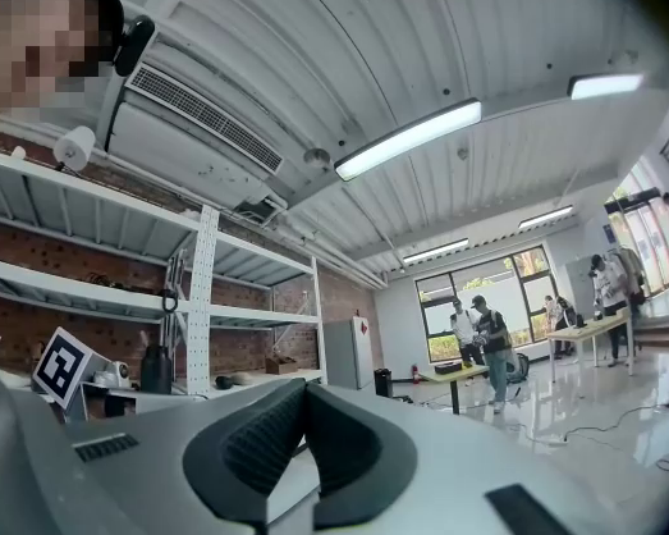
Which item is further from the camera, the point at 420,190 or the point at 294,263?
the point at 420,190

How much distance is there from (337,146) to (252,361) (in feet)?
6.84

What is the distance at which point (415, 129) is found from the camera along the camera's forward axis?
45.83 inches

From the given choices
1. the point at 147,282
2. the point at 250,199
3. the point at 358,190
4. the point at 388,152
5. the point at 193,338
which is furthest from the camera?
the point at 358,190

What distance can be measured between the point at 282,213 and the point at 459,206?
8.431ft

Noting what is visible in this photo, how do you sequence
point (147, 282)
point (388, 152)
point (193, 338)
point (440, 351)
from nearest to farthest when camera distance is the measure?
1. point (193, 338)
2. point (147, 282)
3. point (388, 152)
4. point (440, 351)

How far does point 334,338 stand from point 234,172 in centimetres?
199.3

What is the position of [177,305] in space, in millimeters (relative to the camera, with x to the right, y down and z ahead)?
(-619, 139, 605)

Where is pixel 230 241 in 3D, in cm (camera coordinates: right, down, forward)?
(-57.5, -15.8, 98.8)

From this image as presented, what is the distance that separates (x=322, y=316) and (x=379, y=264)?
2279mm

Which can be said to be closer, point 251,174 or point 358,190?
point 251,174

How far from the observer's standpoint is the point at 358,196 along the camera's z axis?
7.640 ft

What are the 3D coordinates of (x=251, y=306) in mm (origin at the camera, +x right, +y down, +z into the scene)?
(-779, 362, 1678)

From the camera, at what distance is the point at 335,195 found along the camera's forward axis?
225.7 cm

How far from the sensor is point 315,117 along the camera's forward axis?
4.426 feet

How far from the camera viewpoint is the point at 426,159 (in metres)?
1.88

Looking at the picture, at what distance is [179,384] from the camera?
0.76 metres

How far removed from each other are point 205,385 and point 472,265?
5473 mm

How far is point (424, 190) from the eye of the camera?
2.33 m

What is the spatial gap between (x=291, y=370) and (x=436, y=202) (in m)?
2.75

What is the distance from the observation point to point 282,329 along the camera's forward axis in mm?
1895

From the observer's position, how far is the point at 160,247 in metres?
0.90

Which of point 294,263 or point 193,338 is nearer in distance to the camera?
point 193,338
